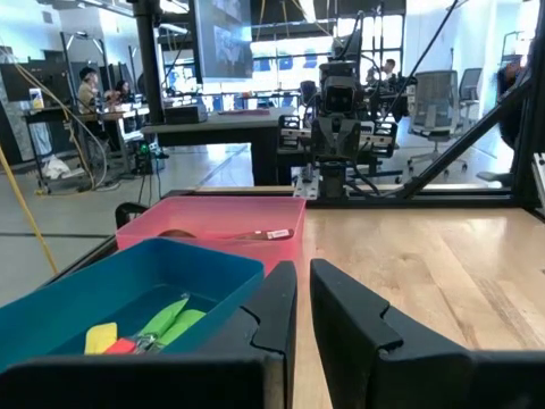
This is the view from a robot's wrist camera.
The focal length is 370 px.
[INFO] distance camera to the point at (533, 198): 70 centimeters
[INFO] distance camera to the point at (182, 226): 69 centimeters
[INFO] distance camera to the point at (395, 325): 7 centimeters
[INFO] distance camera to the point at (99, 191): 414 centimeters
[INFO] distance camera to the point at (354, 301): 8 centimeters
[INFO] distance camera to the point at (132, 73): 495 centimeters
